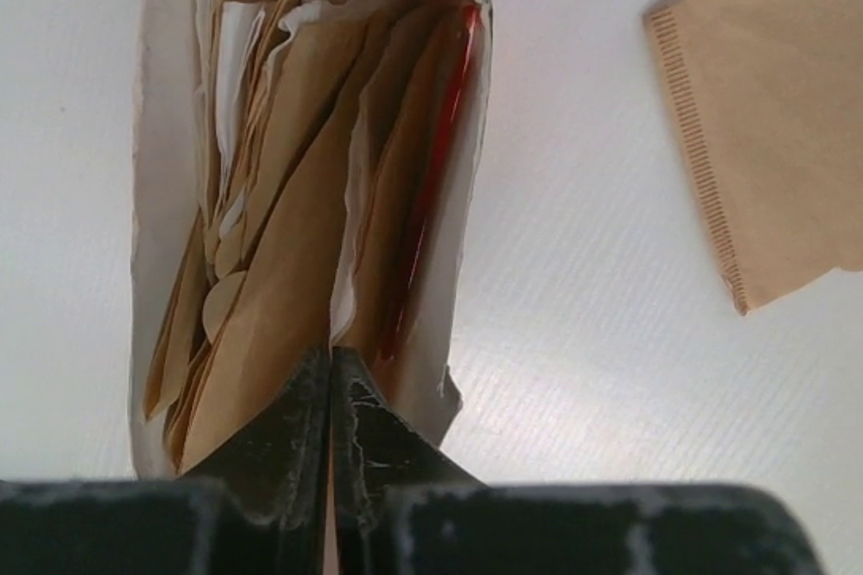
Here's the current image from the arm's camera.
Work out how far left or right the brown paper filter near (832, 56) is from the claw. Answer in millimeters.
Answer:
right by 159mm
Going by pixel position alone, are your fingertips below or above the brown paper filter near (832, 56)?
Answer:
below
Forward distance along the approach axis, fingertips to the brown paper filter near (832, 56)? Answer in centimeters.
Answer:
approximately 10.9cm
